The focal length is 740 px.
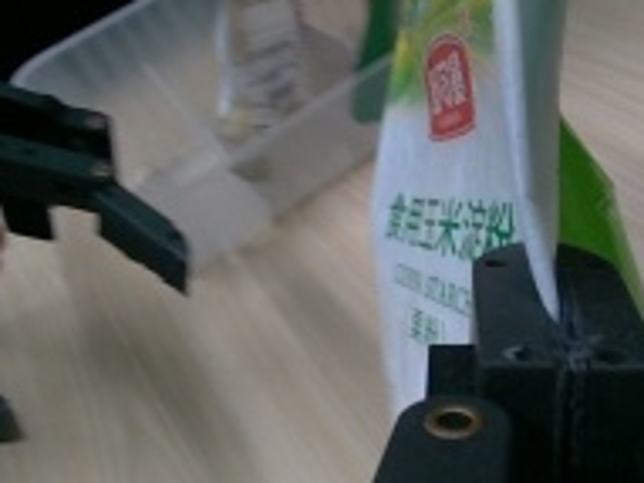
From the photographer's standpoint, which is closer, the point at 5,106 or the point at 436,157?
the point at 436,157

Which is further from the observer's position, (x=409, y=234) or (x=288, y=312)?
(x=288, y=312)

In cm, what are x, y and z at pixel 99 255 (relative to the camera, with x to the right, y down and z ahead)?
(-12.5, 0.8, 45.6)

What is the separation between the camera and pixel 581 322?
0.079 meters

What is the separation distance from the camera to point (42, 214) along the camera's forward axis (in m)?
0.289

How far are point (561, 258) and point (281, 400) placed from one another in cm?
22.9

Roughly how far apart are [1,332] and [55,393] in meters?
0.078

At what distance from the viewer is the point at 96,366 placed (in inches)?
15.02

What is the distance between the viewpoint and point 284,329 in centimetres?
34.2

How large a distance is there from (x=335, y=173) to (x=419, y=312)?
24.9 centimetres

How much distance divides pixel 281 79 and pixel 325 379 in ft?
0.564

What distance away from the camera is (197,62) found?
48.2 cm

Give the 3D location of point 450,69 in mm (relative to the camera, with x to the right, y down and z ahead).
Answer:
(23, -31, 128)

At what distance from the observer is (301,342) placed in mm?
332

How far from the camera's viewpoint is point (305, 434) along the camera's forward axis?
0.962 ft

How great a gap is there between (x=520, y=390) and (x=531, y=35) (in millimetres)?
43

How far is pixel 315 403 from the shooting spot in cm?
30.2

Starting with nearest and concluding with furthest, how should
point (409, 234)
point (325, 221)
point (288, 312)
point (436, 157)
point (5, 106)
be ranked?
point (436, 157) < point (409, 234) < point (5, 106) < point (288, 312) < point (325, 221)

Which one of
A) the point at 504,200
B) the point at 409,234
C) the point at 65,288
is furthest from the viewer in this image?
the point at 65,288

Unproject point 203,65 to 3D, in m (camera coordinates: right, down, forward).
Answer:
(-0.071, -0.110, 0.485)

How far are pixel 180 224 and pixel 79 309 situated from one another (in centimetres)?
8.8

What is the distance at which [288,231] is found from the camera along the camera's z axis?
396 millimetres

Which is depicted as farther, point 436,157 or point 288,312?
point 288,312
